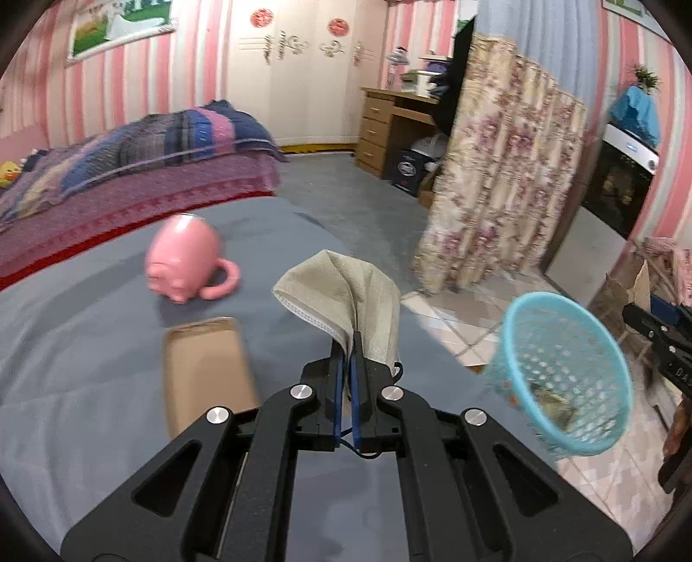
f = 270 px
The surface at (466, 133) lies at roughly 64.6 centimetres from the camera.
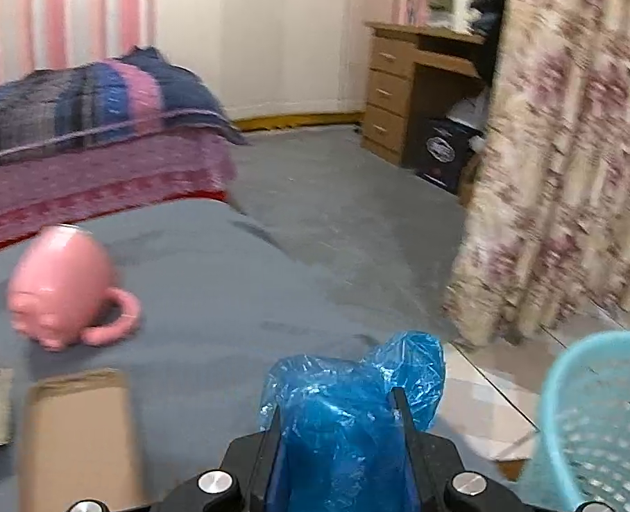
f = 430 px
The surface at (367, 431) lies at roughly 9.1 centimetres from the camera.
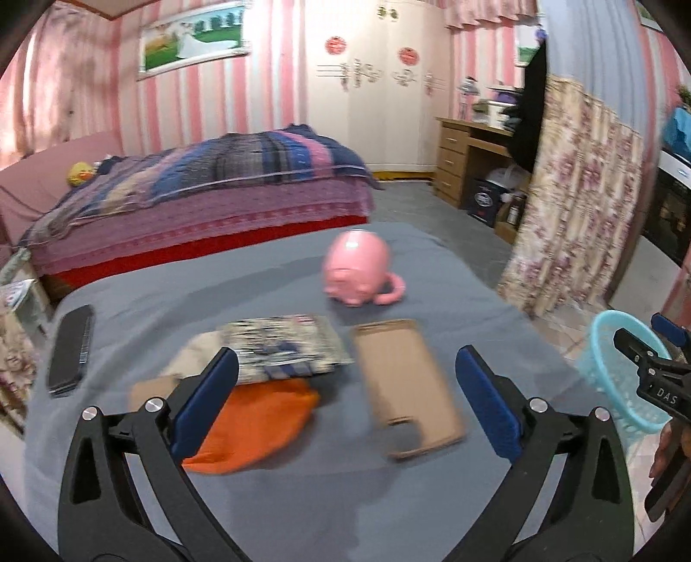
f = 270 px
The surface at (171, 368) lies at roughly 22.1 centimetres from the camera.
